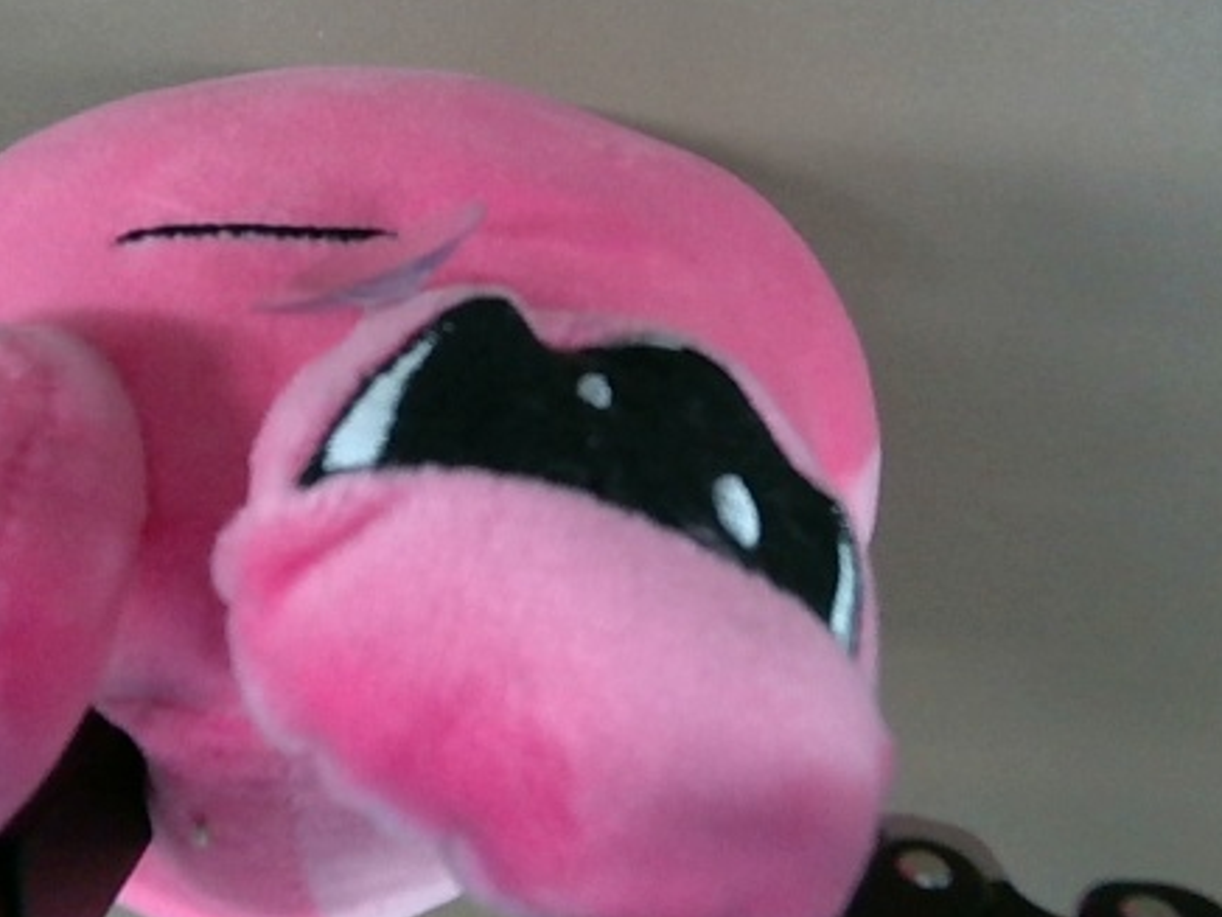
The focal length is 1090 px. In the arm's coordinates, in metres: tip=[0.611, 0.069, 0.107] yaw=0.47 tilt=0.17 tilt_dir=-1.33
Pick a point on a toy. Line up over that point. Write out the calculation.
Toy: pixel (385, 438)
Where the gripper would land: (507, 446)
Gap right in the picture ~ -0.001 m
Gap up in the picture ~ 0.064 m
Picture right, in the arm's axes = (cos(yaw), sin(yaw)) = (cos(0.47), sin(0.47)) = (0.892, 0.453)
Picture up, in the arm's axes = (-sin(yaw), cos(yaw)) = (-0.453, 0.892)
Move = gap right * picture right + gap up * picture up = -0.001 * (0.892, 0.453) + 0.064 * (-0.453, 0.892) = (-0.030, 0.057) m
New position = tip + move = (0.611, 0.069) + (-0.030, 0.057) = (0.581, 0.126) m
Distance to move = sqrt((-0.030)**2 + 0.057**2) = 0.064 m
Lined up already (within 0.02 m)? 0.064 >= 0.02, so no
